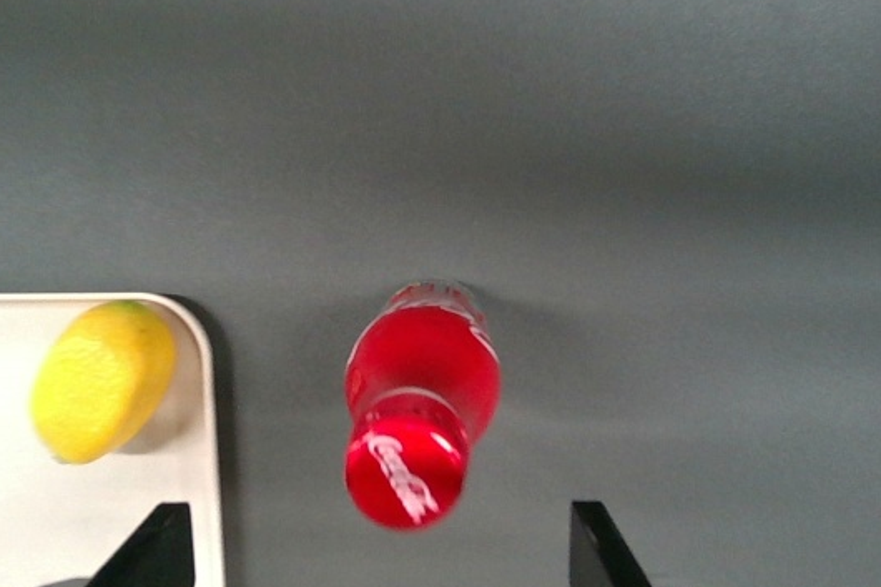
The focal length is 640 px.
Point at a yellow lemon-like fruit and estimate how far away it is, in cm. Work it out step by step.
Pixel: (105, 379)
Opposite edges: (46, 448), (159, 312)
Size in pixels = √((159 - 46)² + (448 - 312)²) = 177 px
Physical size ≈ 7.4 cm
Depth = focal length · physical size / size in pixels = 640 · 7.4 / 177 = 26.8 cm
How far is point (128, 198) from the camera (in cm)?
31.4
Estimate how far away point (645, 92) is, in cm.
30.1
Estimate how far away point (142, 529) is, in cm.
12.7
